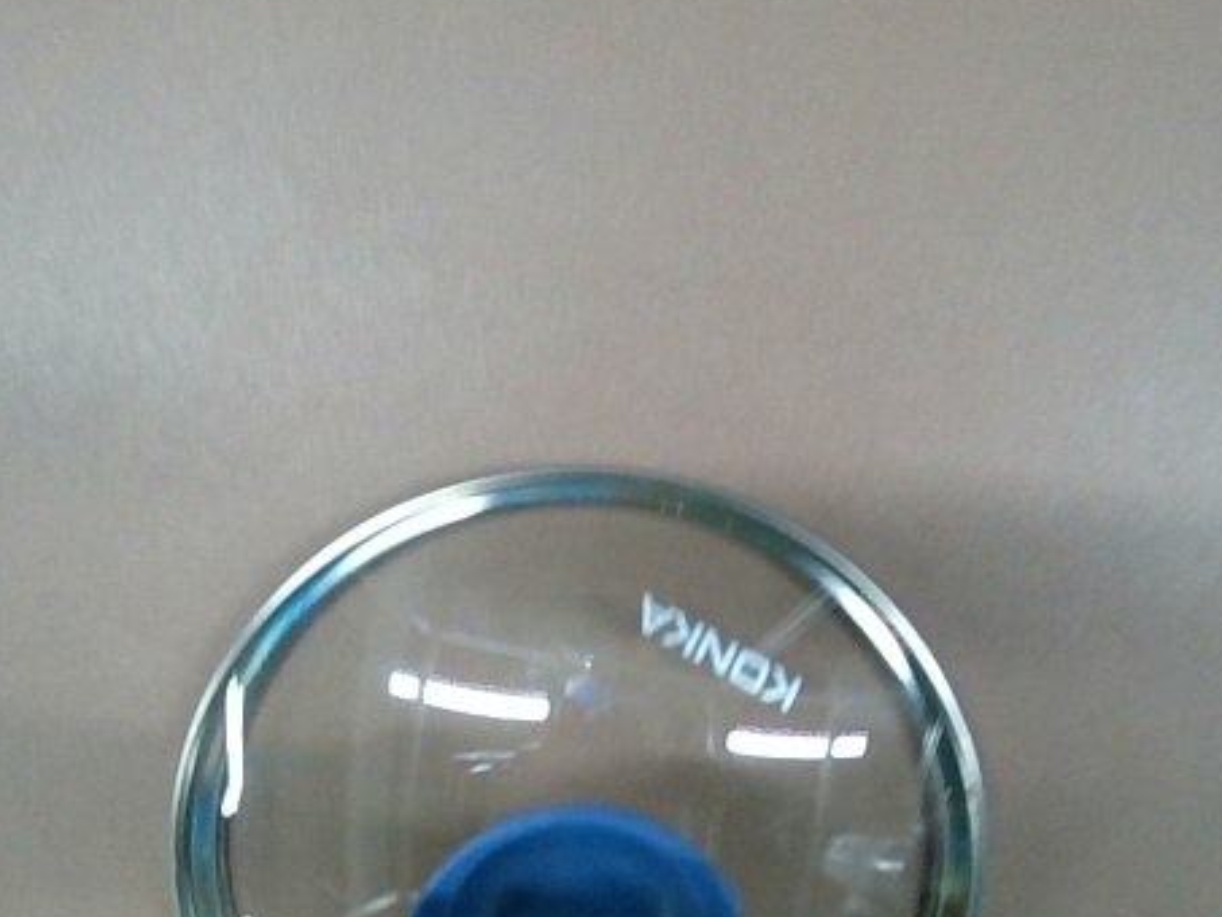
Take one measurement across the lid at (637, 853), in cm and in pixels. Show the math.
Real size ≈ 17.6 cm
Edges: (173, 832), (979, 869)
Size in the image = √((979 − 173)² + (869 − 832)²) = 807 px
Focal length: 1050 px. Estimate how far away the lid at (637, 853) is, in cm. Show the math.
Distance from the camera = focal length × real size ÷ size in the image = 1050 × 17.6 ÷ 807 = 22.9 cm
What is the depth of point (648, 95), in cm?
20.4
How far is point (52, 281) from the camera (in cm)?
20.6
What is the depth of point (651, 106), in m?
0.205
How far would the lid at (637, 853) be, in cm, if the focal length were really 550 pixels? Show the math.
Distance from the camera = focal length × real size ÷ size in the image = 550 × 17.6 ÷ 807 = 12.0 cm
